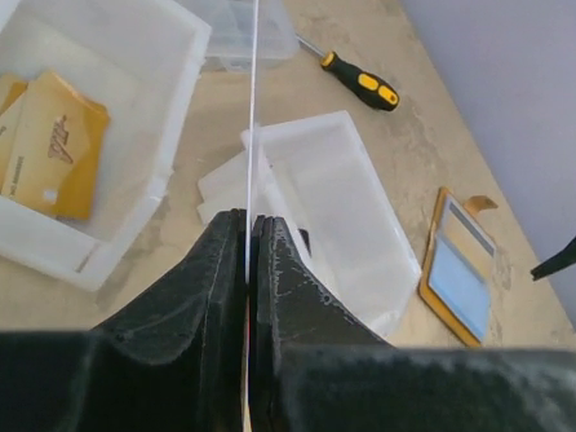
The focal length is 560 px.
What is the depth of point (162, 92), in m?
0.364
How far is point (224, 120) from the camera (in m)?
0.468
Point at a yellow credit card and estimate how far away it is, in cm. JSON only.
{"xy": [62, 119], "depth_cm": 36.2}
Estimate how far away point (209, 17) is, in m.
0.450
